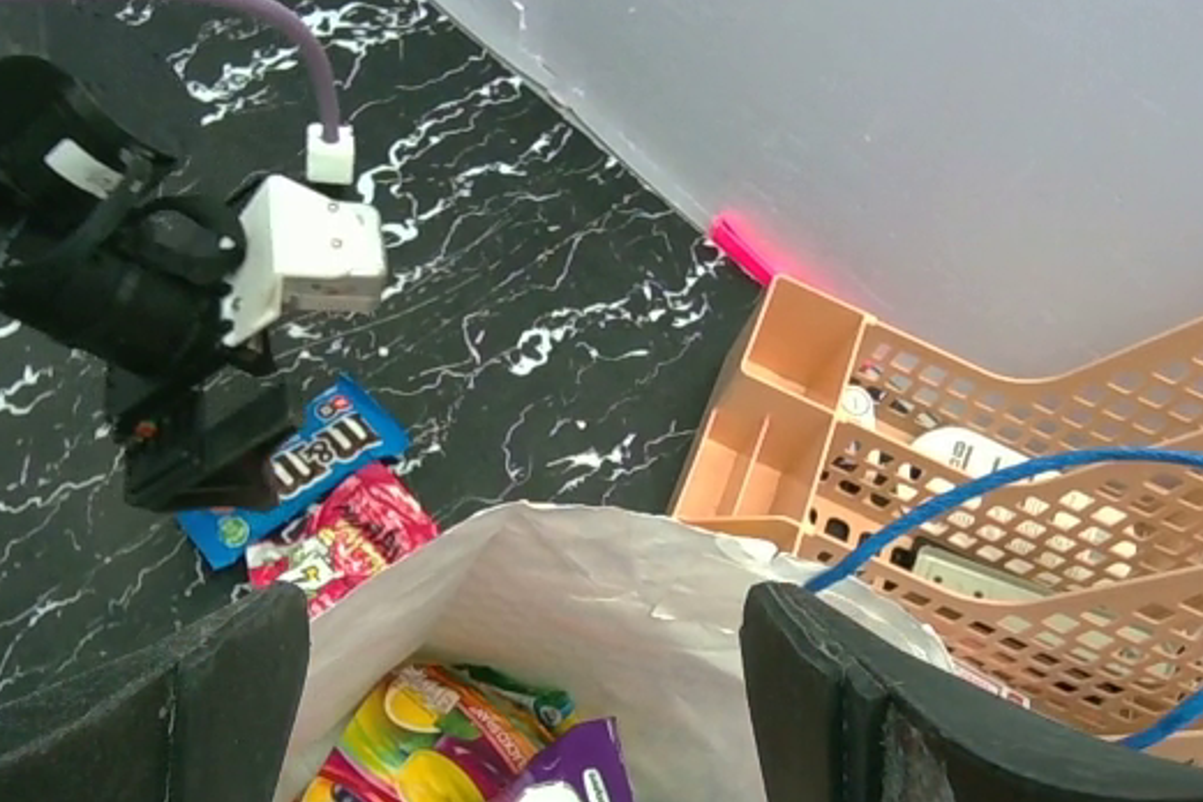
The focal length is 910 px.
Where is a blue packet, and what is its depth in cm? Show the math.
Position in the image: (352, 431)
Endpoints: (198, 546), (381, 409)
Size in pixels = sqrt((381 - 198)**2 + (546 - 409)**2) = 229 px
Real size ~ 13.1 cm
Depth = focal length * real size / size in pixels = 910 * 13.1 / 229 = 52.1 cm
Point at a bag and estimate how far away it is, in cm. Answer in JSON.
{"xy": [603, 604], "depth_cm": 31.1}
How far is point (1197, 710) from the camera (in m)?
0.202
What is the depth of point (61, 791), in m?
0.073
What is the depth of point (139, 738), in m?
0.087
